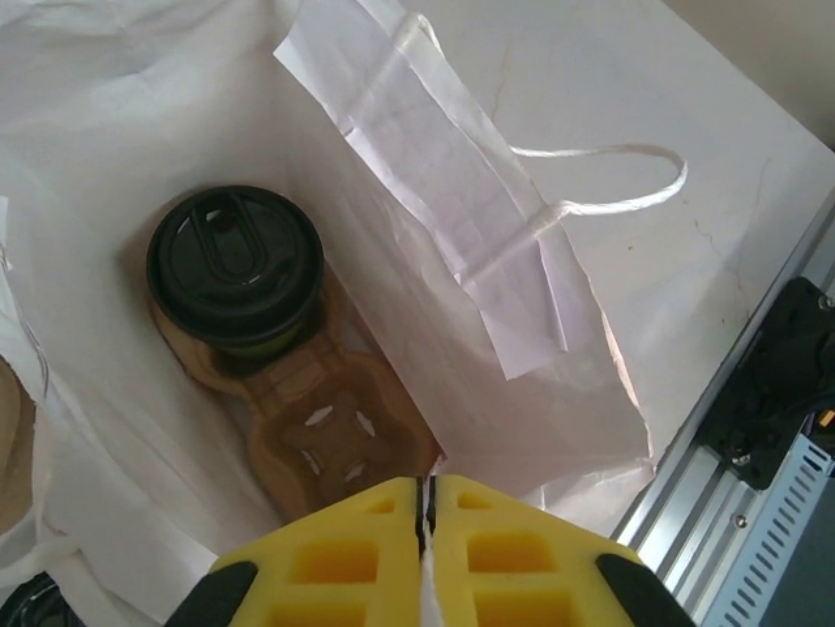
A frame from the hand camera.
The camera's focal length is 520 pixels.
How far should the jaws open to grab the round black plastic lid at [236, 261]?
=> around 85 mm
Distance from the brown pulp cup carrier at [315, 401] to the round black plastic lid at [236, 261]?
=> around 122 mm
Need depth of the round black plastic lid at [236, 261] from the camera.
=> around 260 mm
